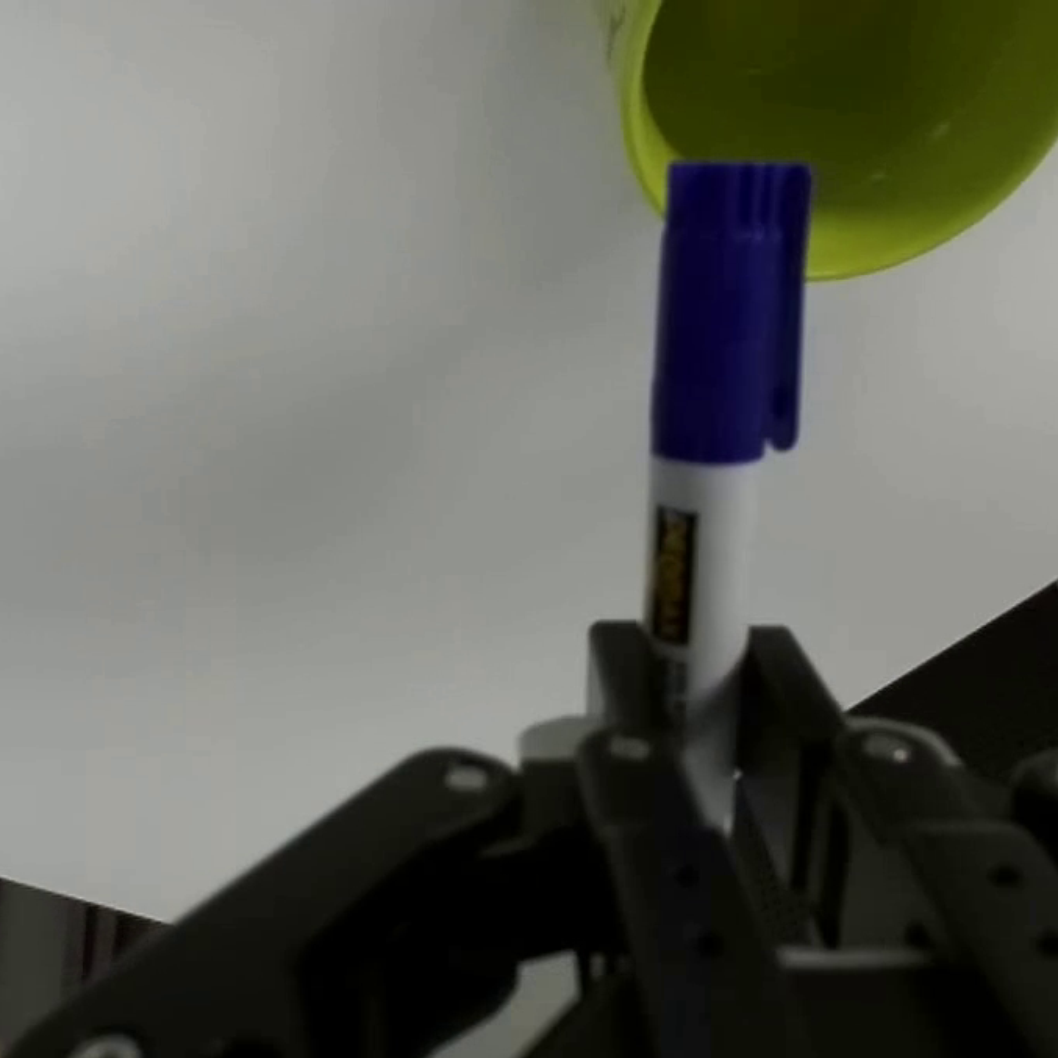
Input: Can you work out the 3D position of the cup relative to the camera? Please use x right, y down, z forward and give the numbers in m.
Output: 0.059, -0.133, 0.299
